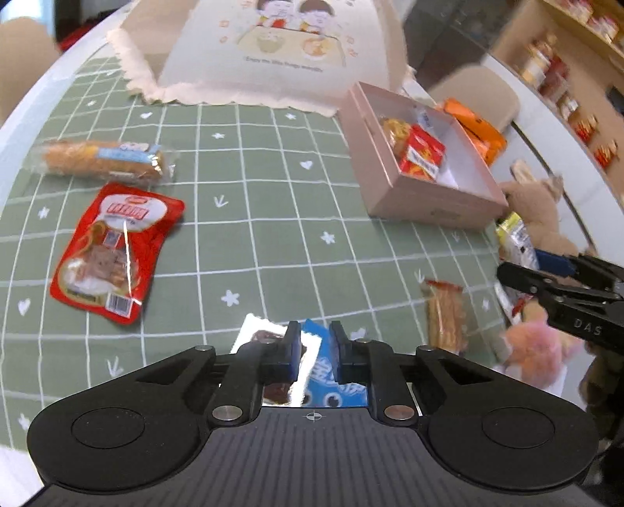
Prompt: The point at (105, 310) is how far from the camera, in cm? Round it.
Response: About 18 cm.

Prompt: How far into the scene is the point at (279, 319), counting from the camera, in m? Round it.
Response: About 0.23 m.

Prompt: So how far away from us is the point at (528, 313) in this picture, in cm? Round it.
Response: About 29 cm.

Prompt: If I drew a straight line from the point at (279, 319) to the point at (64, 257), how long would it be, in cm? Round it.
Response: About 20 cm.

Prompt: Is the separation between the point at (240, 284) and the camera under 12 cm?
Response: Nope.

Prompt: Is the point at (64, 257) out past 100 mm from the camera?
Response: Yep.

